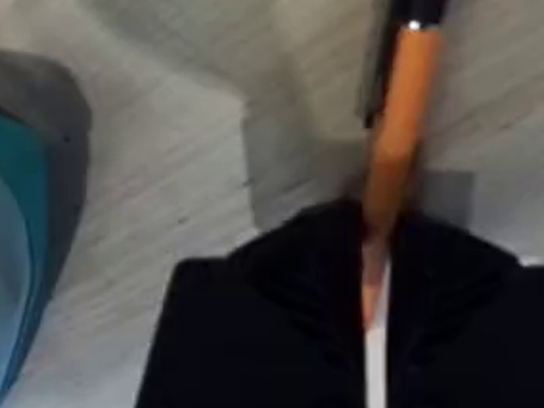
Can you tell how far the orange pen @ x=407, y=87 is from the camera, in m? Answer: About 0.176 m.
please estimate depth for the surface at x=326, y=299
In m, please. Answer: It's roughly 0.163 m from the lens.
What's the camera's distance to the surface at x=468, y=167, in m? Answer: 0.189 m from the camera.
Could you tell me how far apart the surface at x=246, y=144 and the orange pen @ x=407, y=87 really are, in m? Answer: Best guess: 0.048 m.
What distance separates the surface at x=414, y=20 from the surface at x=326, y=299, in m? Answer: roughly 0.069 m
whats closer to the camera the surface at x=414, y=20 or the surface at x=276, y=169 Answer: That would be the surface at x=414, y=20.
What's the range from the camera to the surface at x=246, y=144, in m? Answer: Somewhere near 0.196 m.
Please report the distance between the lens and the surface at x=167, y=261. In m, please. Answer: 0.228 m or so.
